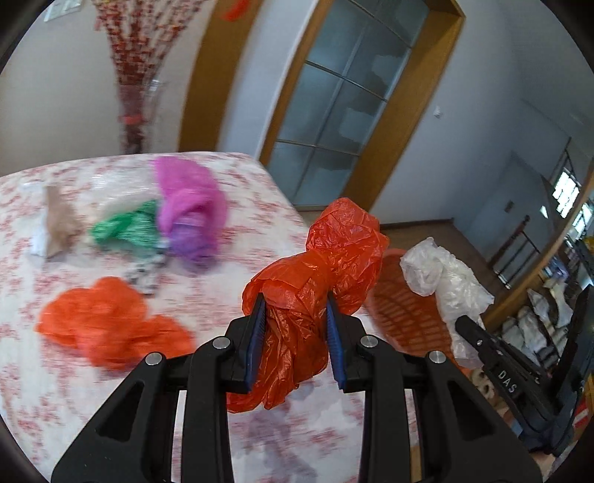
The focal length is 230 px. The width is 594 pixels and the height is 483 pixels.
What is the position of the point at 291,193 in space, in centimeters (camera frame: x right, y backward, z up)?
(-4.1, -166.1, 35.7)

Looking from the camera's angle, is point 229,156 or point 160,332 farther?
point 229,156

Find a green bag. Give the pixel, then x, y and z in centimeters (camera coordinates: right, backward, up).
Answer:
[126,226], at (-19.2, -20.5, 1.7)

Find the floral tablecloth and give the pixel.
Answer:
(222, 222)

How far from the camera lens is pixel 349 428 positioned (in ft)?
0.501

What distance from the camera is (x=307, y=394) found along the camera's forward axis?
0.564ft

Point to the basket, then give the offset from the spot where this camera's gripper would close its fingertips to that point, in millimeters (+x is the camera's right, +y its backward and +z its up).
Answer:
(404, 308), offset (256, -356, -124)

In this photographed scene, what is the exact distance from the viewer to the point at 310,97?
3.789ft

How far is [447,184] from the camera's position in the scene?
7.286 feet

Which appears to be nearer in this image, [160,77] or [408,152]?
[160,77]

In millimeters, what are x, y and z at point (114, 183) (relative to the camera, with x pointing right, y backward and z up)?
(-242, -226, 77)

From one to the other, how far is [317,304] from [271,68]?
35.78 inches

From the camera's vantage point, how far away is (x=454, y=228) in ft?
11.256

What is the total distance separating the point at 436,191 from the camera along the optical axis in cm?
221.7

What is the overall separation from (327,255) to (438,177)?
2.443 m

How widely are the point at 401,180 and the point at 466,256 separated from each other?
6.727 ft

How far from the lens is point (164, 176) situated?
0.688 ft

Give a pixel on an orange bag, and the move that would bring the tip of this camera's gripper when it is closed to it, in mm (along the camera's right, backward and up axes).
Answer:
(108, 319), offset (-150, 2, -27)

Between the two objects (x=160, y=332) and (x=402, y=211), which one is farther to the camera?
(x=402, y=211)

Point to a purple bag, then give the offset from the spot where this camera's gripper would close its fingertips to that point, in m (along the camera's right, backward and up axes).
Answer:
[189,207], offset (-0.104, -0.074, 0.068)

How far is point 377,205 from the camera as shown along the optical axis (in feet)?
5.840

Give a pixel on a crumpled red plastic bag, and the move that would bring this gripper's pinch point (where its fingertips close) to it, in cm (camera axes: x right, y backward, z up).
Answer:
(316, 268), offset (1.0, 1.0, 2.1)

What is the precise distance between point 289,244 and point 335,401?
0.209 metres
